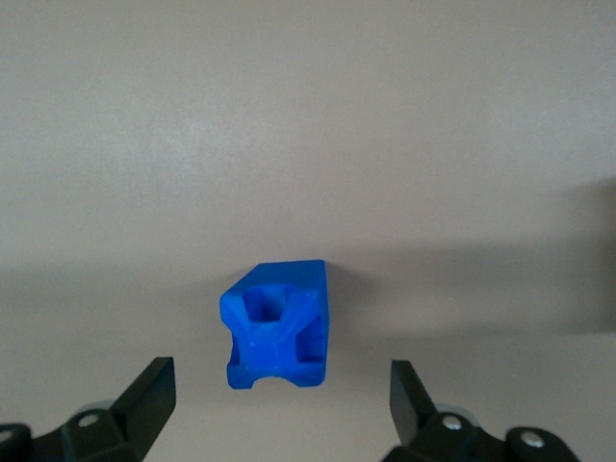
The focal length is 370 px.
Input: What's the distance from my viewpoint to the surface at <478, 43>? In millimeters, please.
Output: Roughly 225 mm.
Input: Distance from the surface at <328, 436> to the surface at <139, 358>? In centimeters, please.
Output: Roughly 14.3 cm.
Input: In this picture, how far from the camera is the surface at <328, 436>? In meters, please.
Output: Roughly 0.255 m.
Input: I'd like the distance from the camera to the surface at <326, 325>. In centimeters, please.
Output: Roughly 21.0 cm.
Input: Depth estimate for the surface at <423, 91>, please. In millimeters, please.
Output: Roughly 230 mm.
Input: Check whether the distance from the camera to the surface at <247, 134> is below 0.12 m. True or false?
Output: False.
